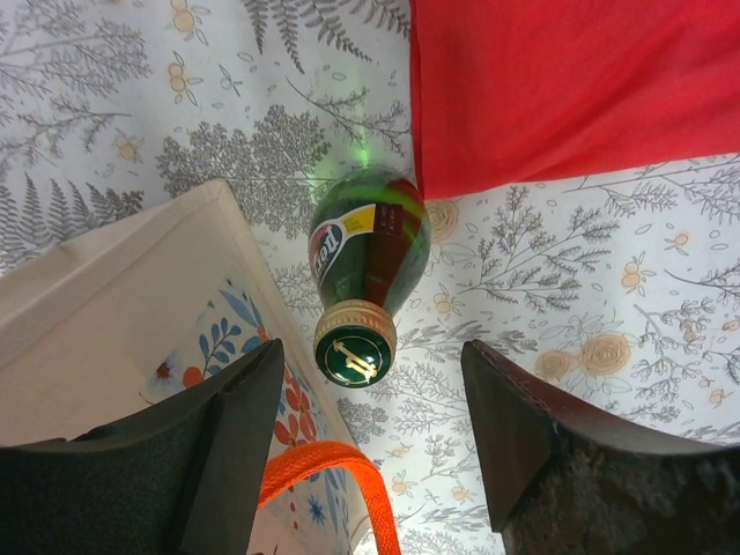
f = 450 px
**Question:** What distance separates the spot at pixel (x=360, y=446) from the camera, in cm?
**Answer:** about 41.0 centimetres

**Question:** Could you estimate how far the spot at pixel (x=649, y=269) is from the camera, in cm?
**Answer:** about 33.0 centimetres

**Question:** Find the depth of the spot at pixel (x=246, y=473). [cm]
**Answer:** about 10.6 centimetres

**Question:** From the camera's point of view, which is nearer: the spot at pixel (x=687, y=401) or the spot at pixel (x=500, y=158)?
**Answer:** the spot at pixel (x=500, y=158)

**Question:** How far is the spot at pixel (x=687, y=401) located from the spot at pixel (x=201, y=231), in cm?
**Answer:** about 40.7 centimetres

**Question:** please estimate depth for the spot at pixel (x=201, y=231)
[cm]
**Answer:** about 29.2 centimetres

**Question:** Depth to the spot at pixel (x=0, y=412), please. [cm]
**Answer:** about 14.2 centimetres

